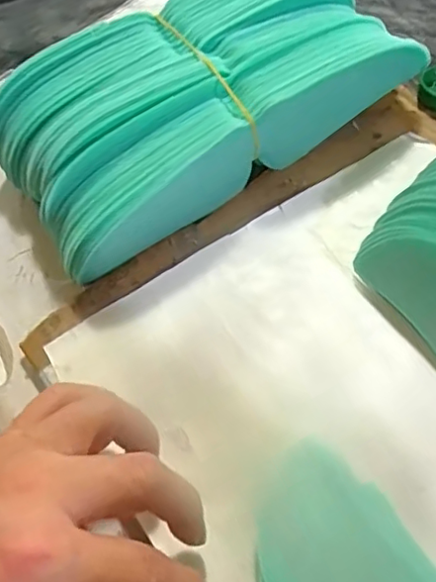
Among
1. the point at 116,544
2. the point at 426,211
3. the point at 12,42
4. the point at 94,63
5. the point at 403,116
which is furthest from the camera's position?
the point at 12,42

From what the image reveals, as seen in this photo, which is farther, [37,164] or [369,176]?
[369,176]

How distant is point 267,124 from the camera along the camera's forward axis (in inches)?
12.70

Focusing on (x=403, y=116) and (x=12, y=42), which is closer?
(x=403, y=116)

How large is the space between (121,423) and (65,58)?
0.699 ft

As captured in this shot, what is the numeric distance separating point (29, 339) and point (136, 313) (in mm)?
61

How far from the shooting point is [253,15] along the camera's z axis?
345mm

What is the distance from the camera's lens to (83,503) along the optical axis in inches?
8.76

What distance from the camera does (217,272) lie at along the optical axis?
339 mm

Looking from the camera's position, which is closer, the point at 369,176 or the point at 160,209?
the point at 160,209

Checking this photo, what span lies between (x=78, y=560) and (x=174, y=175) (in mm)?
179

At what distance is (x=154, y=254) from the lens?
1.134ft

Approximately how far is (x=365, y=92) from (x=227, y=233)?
0.385 ft

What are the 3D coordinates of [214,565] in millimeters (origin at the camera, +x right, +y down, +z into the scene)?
(-2, 124, 277)

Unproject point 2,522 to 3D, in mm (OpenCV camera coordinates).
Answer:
(-73, 78, 207)

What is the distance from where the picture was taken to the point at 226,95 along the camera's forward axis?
1.081 feet

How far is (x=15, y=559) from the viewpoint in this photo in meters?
0.202

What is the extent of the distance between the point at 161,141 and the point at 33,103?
0.082 meters

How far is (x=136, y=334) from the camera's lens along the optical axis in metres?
0.329

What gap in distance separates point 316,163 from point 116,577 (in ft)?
0.837

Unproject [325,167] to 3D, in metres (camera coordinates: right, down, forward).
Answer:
(0.067, -0.077, 0.366)

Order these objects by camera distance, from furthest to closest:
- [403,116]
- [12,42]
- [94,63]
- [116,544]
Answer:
1. [12,42]
2. [403,116]
3. [94,63]
4. [116,544]

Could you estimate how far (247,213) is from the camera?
1.147 feet
